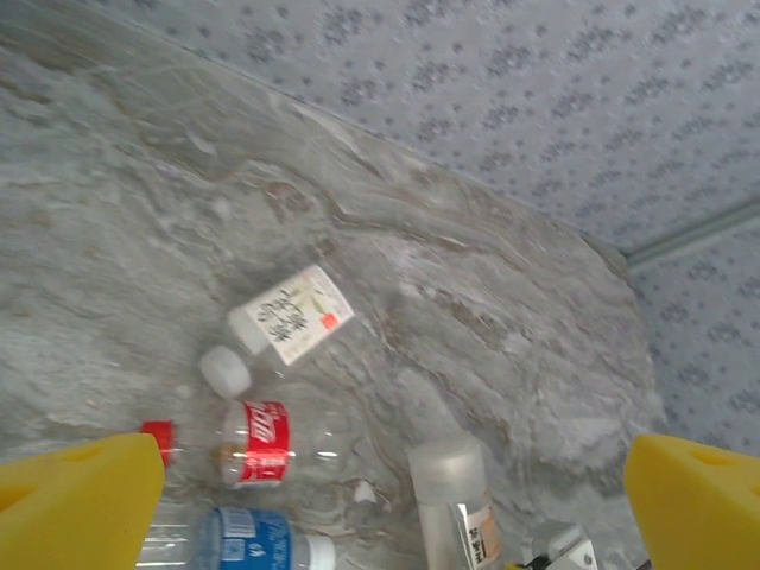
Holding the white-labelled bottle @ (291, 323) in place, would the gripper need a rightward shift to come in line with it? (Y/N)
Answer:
N
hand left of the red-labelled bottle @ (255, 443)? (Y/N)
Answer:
N
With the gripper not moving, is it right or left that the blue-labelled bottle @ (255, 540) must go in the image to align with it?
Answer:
right
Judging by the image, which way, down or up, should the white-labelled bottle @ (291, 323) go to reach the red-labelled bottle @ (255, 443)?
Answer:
down
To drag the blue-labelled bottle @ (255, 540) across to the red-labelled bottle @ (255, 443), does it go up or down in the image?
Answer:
up
